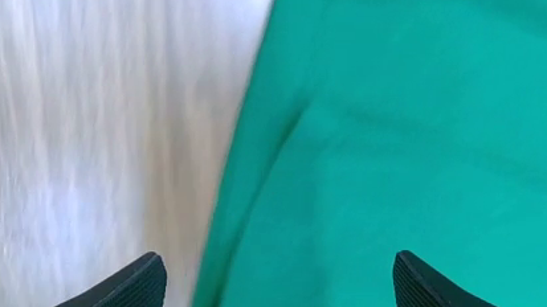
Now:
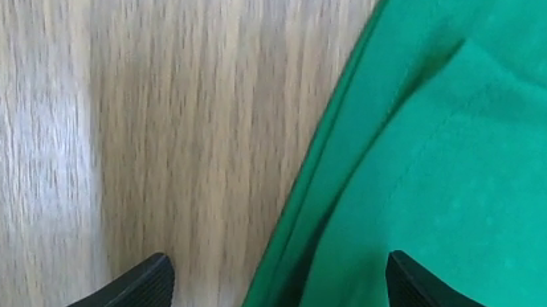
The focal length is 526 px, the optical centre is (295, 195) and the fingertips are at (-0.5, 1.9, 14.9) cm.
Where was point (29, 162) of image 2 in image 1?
[13, 232]
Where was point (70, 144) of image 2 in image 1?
[42, 215]
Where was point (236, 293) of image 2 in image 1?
out of view
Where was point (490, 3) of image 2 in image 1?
[325, 74]
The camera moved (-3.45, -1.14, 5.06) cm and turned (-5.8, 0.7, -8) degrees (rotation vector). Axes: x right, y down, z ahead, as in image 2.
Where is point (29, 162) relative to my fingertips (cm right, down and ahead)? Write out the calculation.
Same point in image 1: (13, 232)
Lens distortion: small
Without the rotation = (13, 232) rotated by (5.8, -0.7, 8) degrees = (5, 139)
Parallax in x = 5 - 29 = -24 px
Pixels from centre = 5 - 295 = -290 px
Depth = (focal length * move right - pixels from centre * move ahead) / parallax = (526 * (-3.45) - (-290) * 5.06) / (-24) = (-1814.7 - (-1467.4)) / (-24) = -347.3 / (-24) = 14.5 cm
Right of the camera = (x - centre x) * depth / focal length = (29 - 295) * 14.5 / 526 = -7.3 cm
Down from the camera = (y - centre y) * depth / focal length = (162 - 195) * 14.5 / 526 = -0.9 cm
Offset = (right, down, depth) - fingertips = (-7.3, -0.9, 14.5) - (-0.5, 1.9, 14.9) = (-6.8, -2.8, -0.4) cm
Between the fingers? no
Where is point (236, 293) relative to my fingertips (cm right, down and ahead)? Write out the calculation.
Same point in image 1: out of view, so can't triangulate
Depth ~ 15.9 cm
Right of the camera = (x - centre x) * depth / focal length = (236 - 295) * 15.9 / 526 = -1.8 cm
Down from the camera = (y - centre y) * depth / focal length = (293 - 195) * 15.9 / 526 = 3.0 cm
Offset = (right, down, depth) - fingertips = (-1.8, 3.0, 15.9) - (-0.5, 1.9, 14.9) = (-1.3, 1.1, 1.0) cm
Between the fingers? maybe
